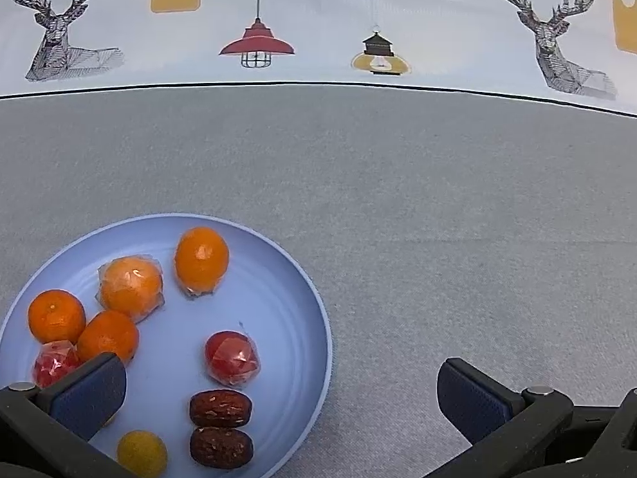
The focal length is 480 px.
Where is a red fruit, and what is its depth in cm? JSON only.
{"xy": [230, 354], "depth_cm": 25.2}
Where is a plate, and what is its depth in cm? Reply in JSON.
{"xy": [266, 298], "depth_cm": 29.8}
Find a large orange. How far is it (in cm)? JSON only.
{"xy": [130, 281], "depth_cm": 27.3}
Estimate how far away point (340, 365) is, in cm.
27.4
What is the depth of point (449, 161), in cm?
39.8
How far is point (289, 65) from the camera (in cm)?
49.4
